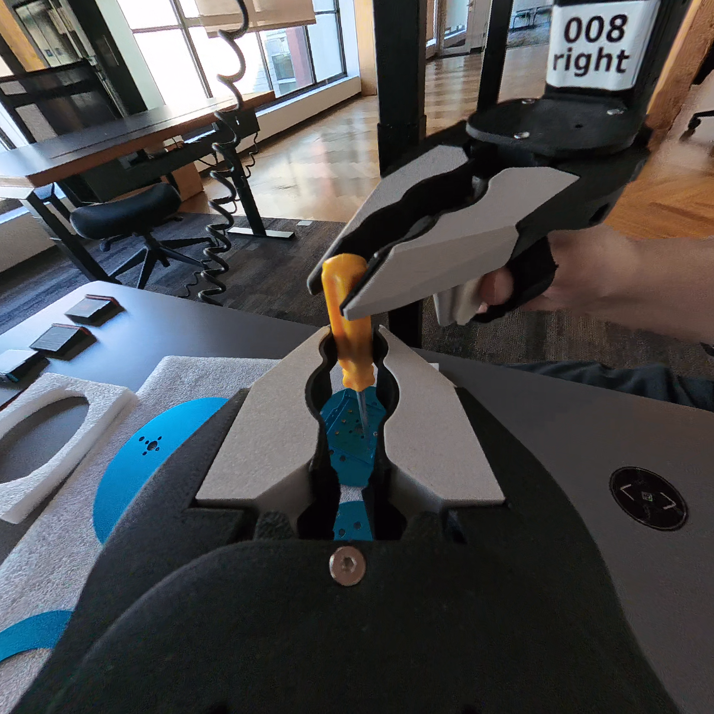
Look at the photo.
the spot at pixel <526, 152> depth estimate: 12.8 cm
estimated depth of the spot at pixel <194, 245>: 219.6 cm
the spot at pixel <21, 198> range from camera: 100.4 cm
the small blue perforated bracket at <353, 433> depth: 22.0 cm
depth at the grey worktop at <540, 425>: 21.1 cm
Euclidean the small blue perforated bracket at <353, 433>–the grey worktop at <540, 425>: 13.3 cm
